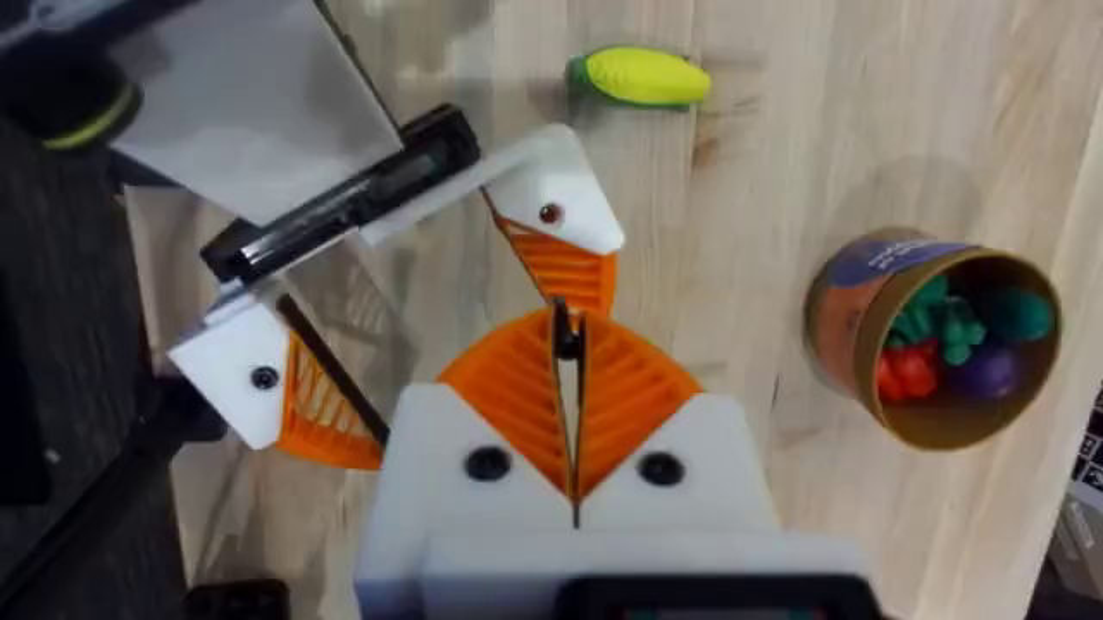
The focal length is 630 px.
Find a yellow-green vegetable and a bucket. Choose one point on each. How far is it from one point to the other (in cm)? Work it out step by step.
Yellow-green vegetable: at (641, 76), depth ≈ 38.7 cm
Bucket: at (933, 336), depth ≈ 43.1 cm
Difference across the image ≈ 26.2 cm
Depth difference = 43.1 - 38.7 = 4.4 cm
Total distance = √(difference across the image² + depth difference²) = √(26.2² + 4.4²) = 26.6 cm
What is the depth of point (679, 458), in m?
0.142
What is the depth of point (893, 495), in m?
0.562
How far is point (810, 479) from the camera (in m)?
0.540
